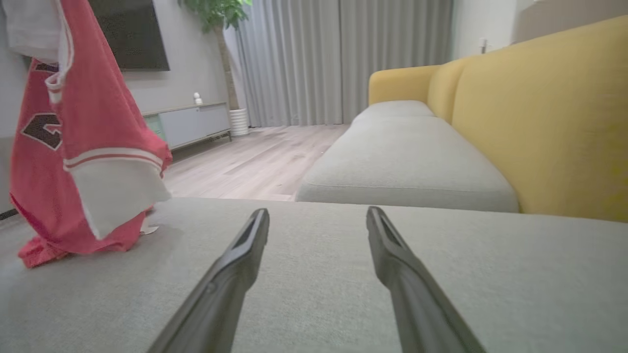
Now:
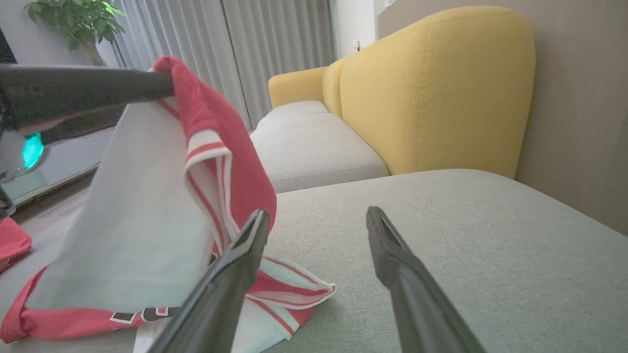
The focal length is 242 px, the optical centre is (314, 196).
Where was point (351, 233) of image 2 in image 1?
[505, 296]
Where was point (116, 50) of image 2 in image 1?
[238, 36]
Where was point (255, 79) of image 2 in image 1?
[356, 73]
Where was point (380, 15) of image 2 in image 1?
[524, 11]
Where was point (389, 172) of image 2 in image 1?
[520, 206]
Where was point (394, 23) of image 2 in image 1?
[539, 24]
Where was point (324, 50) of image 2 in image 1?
[437, 48]
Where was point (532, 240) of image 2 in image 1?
out of view
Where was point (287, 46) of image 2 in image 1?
[397, 42]
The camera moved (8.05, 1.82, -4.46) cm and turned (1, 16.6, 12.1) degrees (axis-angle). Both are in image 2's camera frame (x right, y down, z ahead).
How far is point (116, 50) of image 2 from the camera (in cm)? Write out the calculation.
Match in image 1: (238, 36)
Lens distortion: too large to triangulate
Depth: about 311.6 cm
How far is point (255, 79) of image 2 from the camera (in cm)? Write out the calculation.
Match in image 1: (356, 73)
Lens distortion: small
Without the rotation = (356, 73) rotated by (-1, -16.6, -12.1) degrees = (259, 79)
Shift in x = 259 - 255 = 4 px, too small to triangulate
Depth: about 354.0 cm
